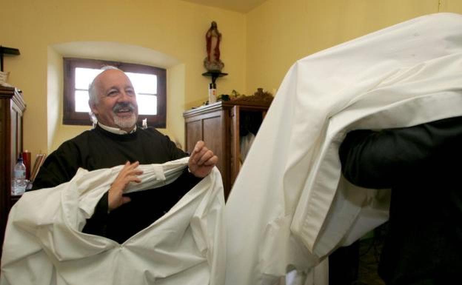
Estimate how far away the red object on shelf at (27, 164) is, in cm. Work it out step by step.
Edges: (26, 151), (27, 179)
Actual span ≈ 22.2 cm
Apparent span = √((27 - 26)² + (179 - 151)²) = 28 px
Focal length ≈ 300 px
Depth = focal length × actual span / apparent span = 300 × 22.2 / 28 = 237.9 cm
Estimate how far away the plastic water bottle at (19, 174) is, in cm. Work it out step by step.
Edges: (22, 153), (18, 195)
Actual span ≈ 29.0 cm
Apparent span = √((22 - 18)² + (195 - 153)²) = 42 px
Depth = focal length × actual span / apparent span = 300 × 29.0 / 42 = 207.1 cm
